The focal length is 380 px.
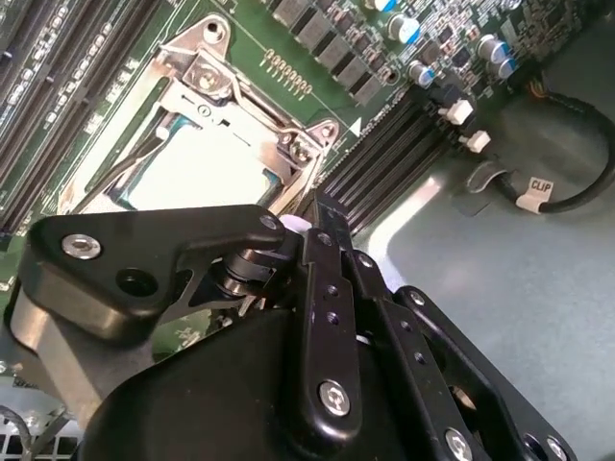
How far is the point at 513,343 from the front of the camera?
0.457ft

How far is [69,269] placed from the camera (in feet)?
0.204

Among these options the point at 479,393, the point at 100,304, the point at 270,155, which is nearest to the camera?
the point at 100,304

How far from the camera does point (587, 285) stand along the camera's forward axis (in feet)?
0.429

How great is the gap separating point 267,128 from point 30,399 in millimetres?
215

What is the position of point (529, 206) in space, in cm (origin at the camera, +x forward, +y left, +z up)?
(15.0, -8.9, 0.9)

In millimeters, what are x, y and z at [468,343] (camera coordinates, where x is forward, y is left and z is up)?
(106, -45, -32)

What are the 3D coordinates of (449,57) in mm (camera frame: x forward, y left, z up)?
(149, -56, 69)

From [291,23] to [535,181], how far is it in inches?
4.39

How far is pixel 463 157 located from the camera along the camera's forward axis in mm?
180

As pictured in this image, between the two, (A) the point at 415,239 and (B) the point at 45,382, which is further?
(A) the point at 415,239

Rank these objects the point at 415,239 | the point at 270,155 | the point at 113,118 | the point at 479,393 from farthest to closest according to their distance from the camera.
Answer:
the point at 415,239, the point at 270,155, the point at 113,118, the point at 479,393

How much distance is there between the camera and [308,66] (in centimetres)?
13.4

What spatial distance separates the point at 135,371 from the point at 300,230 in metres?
0.073

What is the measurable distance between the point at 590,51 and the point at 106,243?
19.4cm

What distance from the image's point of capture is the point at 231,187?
14.7 centimetres

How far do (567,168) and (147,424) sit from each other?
0.162 meters

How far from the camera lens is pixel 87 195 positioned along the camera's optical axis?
134 mm

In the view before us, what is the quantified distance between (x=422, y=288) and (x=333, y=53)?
0.350 ft

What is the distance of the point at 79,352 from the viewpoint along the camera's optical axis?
62 millimetres

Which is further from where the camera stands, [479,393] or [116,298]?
[479,393]

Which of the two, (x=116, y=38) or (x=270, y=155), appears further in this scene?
(x=270, y=155)

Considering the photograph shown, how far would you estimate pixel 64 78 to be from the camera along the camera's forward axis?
11.1cm
